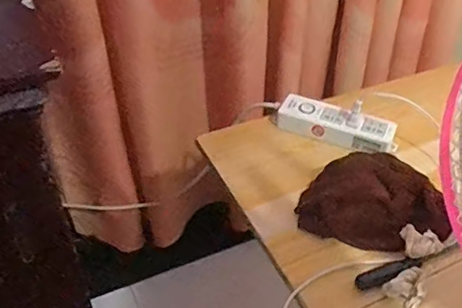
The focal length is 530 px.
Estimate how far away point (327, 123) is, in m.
0.759
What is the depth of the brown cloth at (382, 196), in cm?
67.0
